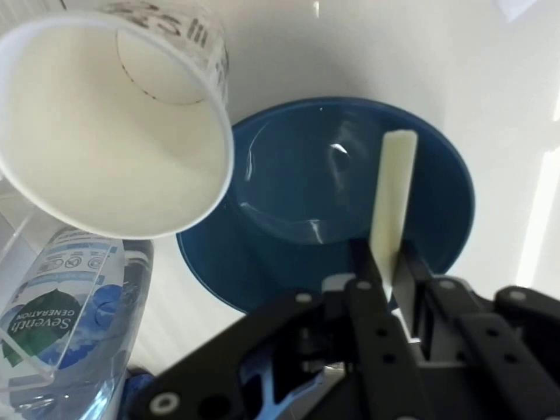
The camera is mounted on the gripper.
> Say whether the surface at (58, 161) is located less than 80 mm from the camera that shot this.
No.
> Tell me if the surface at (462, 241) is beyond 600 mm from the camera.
No.
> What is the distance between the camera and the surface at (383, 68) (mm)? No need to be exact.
260 mm.
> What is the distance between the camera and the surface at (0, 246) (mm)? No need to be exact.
336 mm.
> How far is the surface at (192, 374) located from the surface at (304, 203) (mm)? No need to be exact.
239 mm.
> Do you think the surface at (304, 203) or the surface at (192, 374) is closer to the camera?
The surface at (192, 374).
